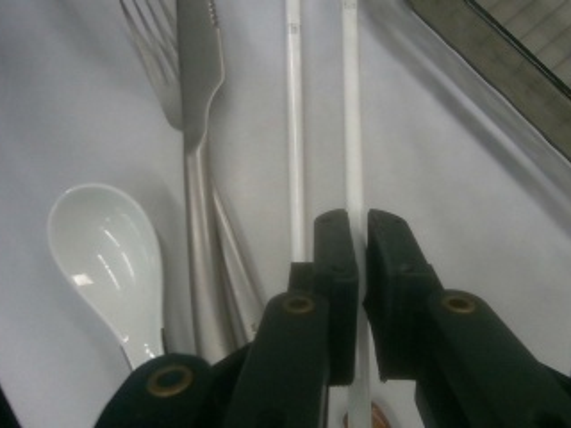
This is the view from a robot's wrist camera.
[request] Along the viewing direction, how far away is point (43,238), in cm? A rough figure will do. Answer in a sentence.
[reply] The distance from the camera to point (43,238) is 19 centimeters.
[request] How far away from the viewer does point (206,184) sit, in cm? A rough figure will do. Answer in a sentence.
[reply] Seen from the camera, point (206,184) lies at a depth of 17 centimeters.
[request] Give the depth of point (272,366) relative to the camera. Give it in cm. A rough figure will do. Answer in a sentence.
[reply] The range from the camera to point (272,366) is 5 centimeters.
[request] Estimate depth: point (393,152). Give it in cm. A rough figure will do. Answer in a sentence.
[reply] Looking through the camera, point (393,152) is about 17 centimeters away.
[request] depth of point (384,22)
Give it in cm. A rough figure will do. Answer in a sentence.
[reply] Point (384,22) is at a depth of 18 centimeters.
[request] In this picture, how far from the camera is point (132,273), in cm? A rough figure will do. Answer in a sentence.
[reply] Relative to the camera, point (132,273) sits at a depth of 17 centimeters.
